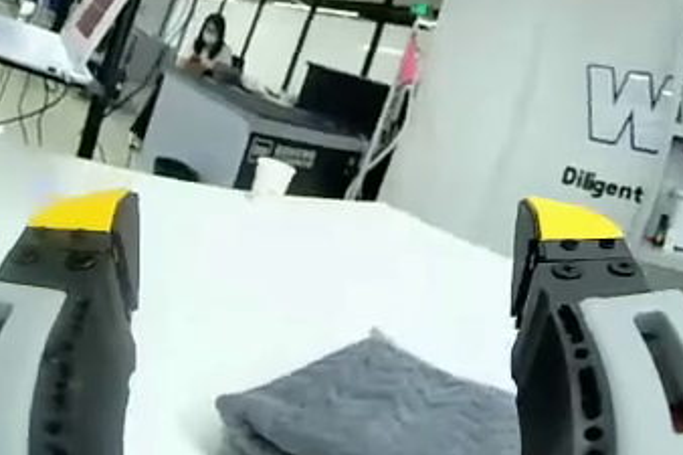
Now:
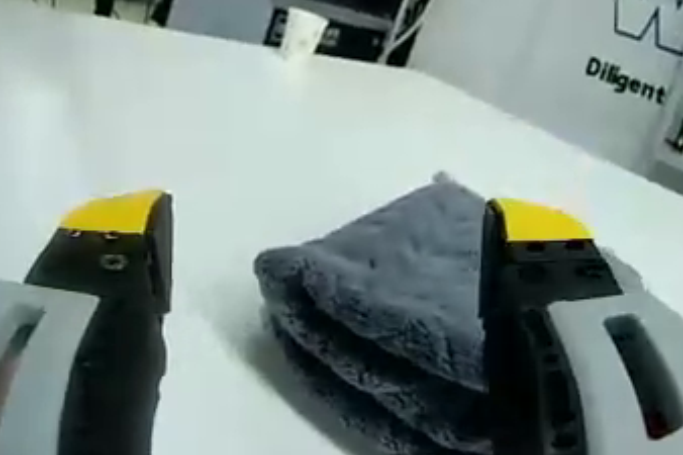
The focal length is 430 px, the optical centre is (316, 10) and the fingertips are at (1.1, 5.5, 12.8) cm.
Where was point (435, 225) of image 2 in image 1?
[359, 375]
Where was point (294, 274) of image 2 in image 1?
[242, 412]
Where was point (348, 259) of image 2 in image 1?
[285, 402]
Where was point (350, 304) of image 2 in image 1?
[281, 432]
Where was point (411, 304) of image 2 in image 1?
[325, 435]
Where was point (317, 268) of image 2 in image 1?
[260, 408]
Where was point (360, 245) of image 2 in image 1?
[295, 392]
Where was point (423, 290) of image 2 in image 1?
[341, 426]
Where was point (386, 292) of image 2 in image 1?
[312, 426]
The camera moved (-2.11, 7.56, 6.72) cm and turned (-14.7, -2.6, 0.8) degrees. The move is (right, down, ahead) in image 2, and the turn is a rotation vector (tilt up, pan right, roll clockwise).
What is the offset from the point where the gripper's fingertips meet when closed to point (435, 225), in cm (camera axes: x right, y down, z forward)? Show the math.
Same point in image 1: (359, 375)
Lens distortion: noticeable, but triangulation still works here
Corrected for the turn = (359, 375) rotated by (14.7, 2.6, -0.8) degrees = (374, 217)
Parallax in x = 374 - 435 = -61 px
Pixels from centre = 374 - 316 = 58 px
Depth = (focal length × move right - pixels from centre × move ahead) / parallax = (430 × (-2.11) - 58 × 6.72) / (-61) = (-907.3 - 389.76) / (-61) = -1297.06 / (-61) = 21.3 cm
Right of the camera ≈ 6.7 cm
Down from the camera ≈ 12.1 cm
Offset = (right, down, depth) - fingertips = (6.7, 12.1, 21.3) - (1.1, 5.5, 12.8) = (5.6, 6.6, 8.5) cm
Between the fingers? no
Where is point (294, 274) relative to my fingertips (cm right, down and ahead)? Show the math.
Same point in image 1: (242, 412)
Lens distortion: too large to triangulate
Depth ≈ 14.9 cm
Right of the camera ≈ -0.9 cm
Down from the camera ≈ 10.6 cm
Offset = (right, down, depth) - fingertips = (-0.9, 10.6, 14.9) - (1.1, 5.5, 12.8) = (-2.0, 5.1, 2.1) cm
Between the fingers? no
